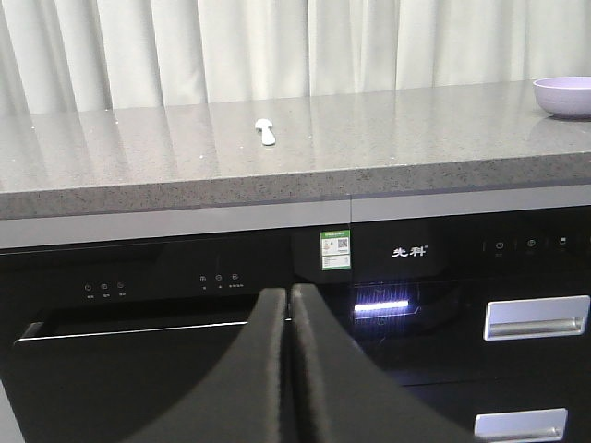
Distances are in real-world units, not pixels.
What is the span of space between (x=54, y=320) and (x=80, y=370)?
97 millimetres

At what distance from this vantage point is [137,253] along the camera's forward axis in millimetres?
680

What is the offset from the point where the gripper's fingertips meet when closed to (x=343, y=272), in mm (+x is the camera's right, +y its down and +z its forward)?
(89, 77, 583)

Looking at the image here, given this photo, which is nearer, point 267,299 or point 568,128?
point 267,299

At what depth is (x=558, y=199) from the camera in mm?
660

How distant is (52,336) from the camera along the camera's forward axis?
70.1 centimetres

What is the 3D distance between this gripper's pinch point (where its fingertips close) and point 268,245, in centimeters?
56.4

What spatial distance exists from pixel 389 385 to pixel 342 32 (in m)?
1.195

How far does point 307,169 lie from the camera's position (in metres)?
0.638

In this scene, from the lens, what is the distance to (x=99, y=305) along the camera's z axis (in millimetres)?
709

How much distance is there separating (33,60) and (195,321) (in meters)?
0.903

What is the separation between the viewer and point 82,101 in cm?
123.2

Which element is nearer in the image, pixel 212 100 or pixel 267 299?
pixel 267 299

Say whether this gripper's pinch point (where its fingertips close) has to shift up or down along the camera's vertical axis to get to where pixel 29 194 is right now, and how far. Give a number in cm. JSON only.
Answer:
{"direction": "up", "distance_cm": 4.2}

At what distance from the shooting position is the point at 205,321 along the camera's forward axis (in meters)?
0.712

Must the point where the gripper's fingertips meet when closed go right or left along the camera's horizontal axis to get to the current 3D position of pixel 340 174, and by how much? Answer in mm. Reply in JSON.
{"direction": "right", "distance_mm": 76}

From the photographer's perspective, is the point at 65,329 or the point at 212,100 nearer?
the point at 65,329

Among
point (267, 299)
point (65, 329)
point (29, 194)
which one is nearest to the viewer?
point (267, 299)

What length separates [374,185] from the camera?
0.636 metres

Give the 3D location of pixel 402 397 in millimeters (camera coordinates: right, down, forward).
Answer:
(18, 30, 71)

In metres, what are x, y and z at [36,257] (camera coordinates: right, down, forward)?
(-0.361, 0.080, 0.675)

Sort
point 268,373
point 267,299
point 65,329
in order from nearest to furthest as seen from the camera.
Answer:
1. point 268,373
2. point 267,299
3. point 65,329

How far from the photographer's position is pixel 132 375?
75.3cm

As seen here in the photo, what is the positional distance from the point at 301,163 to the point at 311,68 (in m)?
0.601

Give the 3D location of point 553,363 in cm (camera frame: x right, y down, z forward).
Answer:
(45.0, 26.8, 77.5)

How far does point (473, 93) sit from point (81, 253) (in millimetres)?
888

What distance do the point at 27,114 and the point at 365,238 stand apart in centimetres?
102.8
